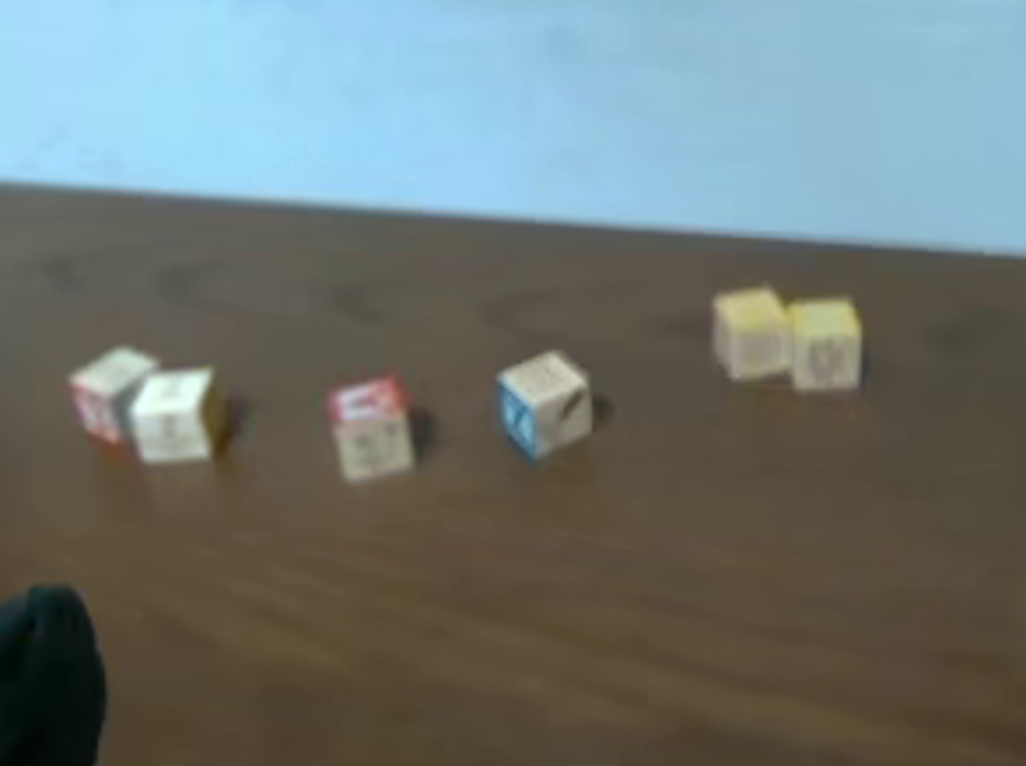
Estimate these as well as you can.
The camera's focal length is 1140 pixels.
Q1. If a sheet slid horizontally across the camera's lens and covered the red-faced cube at 372,403 before the soccer-ball block at 544,386, which side did it come in from, left or right?
[a] right
[b] left
A1. b

Q2. Starting at the red-faced cube at 372,403 and applying the offset to the soccer-ball block at 544,386 twice, on which side of the soccer-ball block at 544,386 do you land, right or left?
[a] left
[b] right
A2. b

